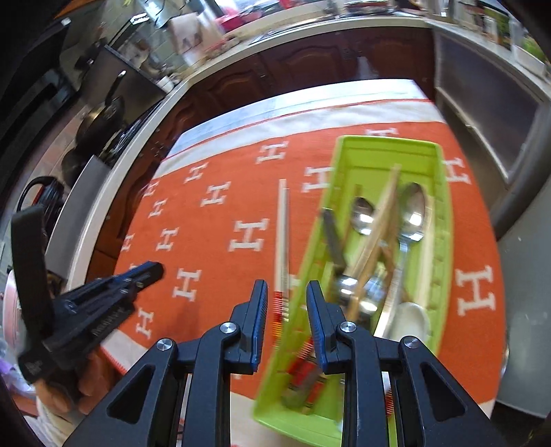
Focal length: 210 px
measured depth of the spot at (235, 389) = 7.2 in
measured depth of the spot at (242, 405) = 6.7 in
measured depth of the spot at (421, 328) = 5.0 in
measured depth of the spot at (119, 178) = 17.9 in
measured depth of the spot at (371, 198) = 8.8 in
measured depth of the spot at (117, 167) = 17.5 in
